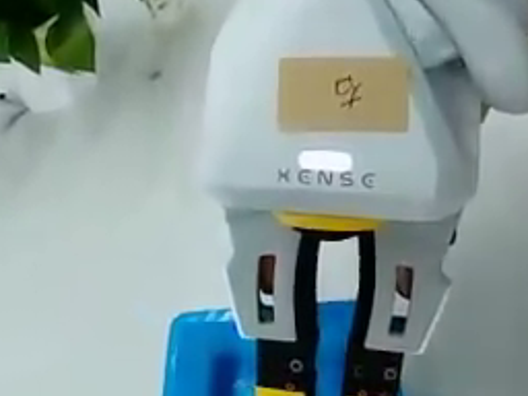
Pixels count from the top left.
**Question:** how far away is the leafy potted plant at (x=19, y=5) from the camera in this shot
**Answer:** 0.334 m.

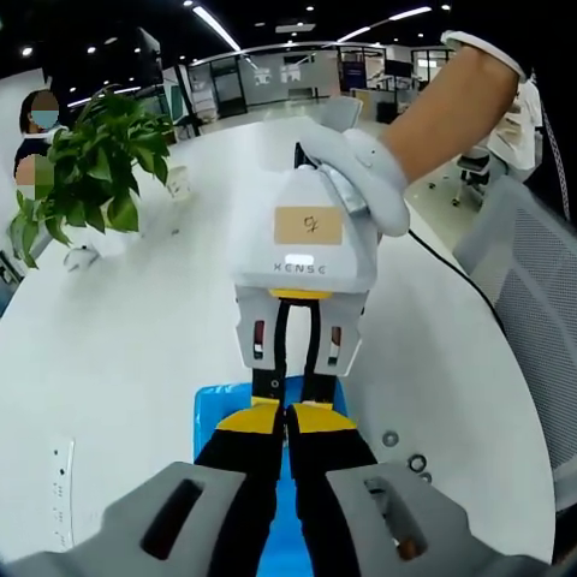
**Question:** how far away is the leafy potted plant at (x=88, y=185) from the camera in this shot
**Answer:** 0.309 m.

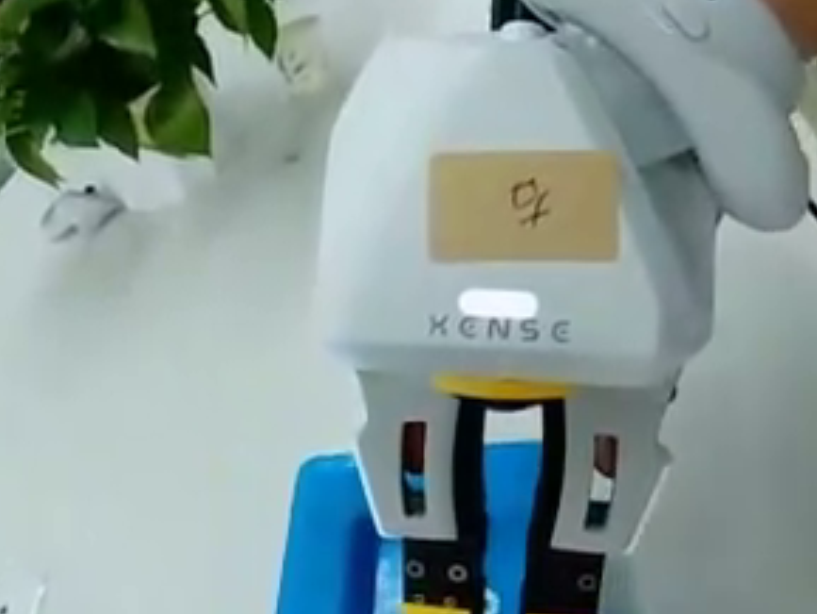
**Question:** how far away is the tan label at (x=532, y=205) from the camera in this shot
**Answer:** 0.079 m.

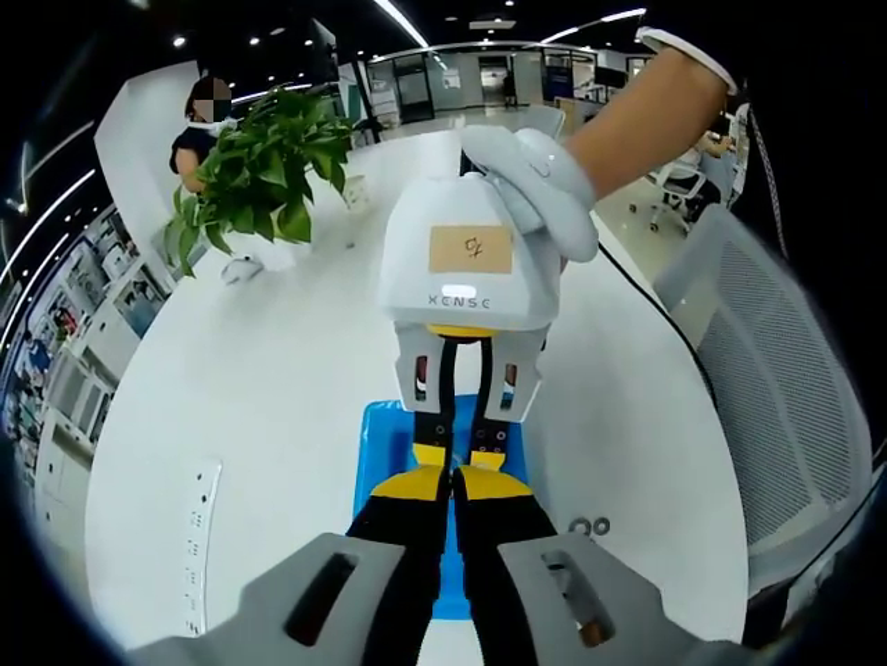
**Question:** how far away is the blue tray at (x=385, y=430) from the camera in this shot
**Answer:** 0.243 m.

